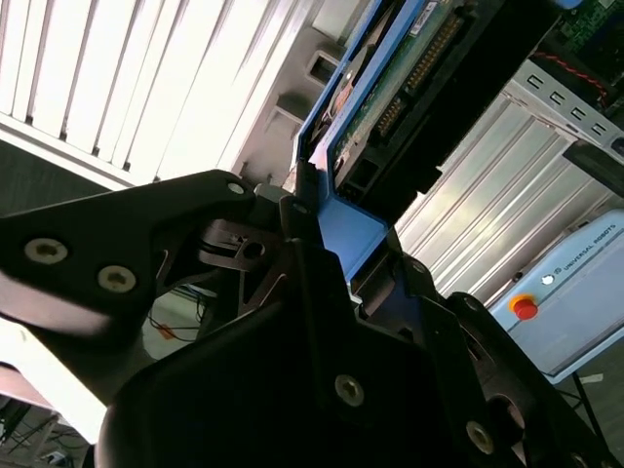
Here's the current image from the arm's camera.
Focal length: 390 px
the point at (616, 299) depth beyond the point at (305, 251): 0.46 m.
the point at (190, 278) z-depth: 0.10 m.
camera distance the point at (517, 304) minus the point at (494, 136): 0.08 m.
